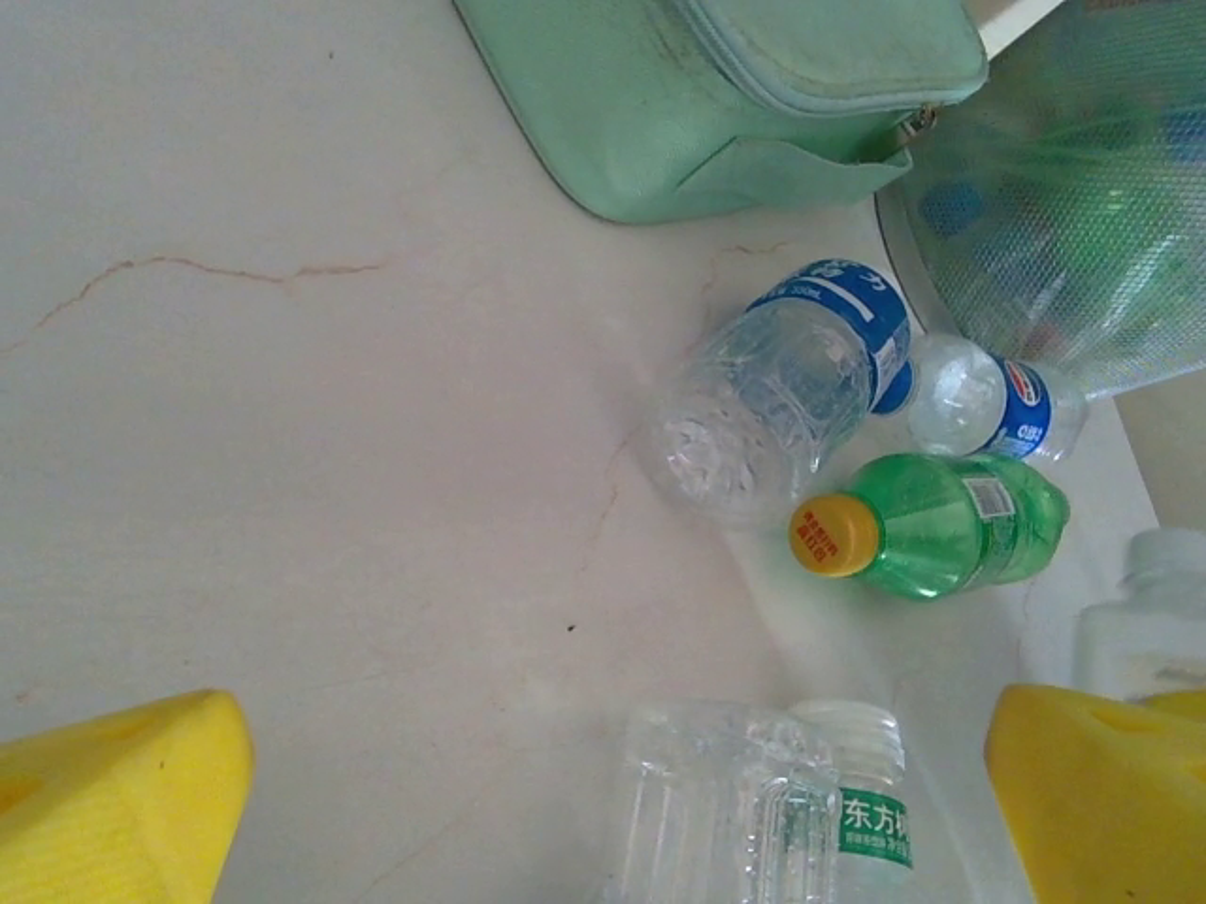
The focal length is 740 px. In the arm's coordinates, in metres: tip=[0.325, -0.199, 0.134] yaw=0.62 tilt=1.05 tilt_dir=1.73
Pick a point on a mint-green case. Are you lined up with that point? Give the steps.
Mint-green case: at (735, 96)
Spot straight below the gripper: (321, 761)
Error right in the image ~ 0.077 m
Error up in the image ~ 0.201 m
Image right, in the arm's axes = (cos(yaw), sin(yaw)) = (cos(0.62), sin(0.62)) = (0.814, 0.581)
Image up, in the arm's axes = (-sin(yaw), cos(yaw)) = (-0.581, 0.814)
Move = error right * image right + error up * image up = 0.077 * (0.814, 0.581) + 0.201 * (-0.581, 0.814) = (-0.054, 0.208) m
Goal = tip + move = (0.325, -0.199) + (-0.054, 0.208) = (0.271, 0.009) m
Length of the move = sqrt((-0.054)**2 + 0.208**2) = 0.215 m
Lined up (within 0.02 m)? 0.215 >= 0.02, so no
